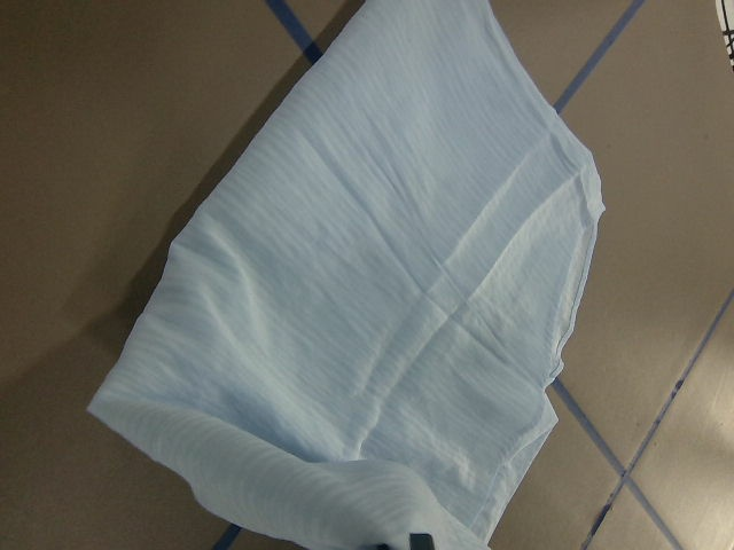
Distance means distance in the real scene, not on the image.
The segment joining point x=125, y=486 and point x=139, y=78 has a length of 20.2 cm.
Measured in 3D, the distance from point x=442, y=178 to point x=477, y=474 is 21.8 cm.
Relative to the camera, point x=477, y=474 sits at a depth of 39.3 cm.
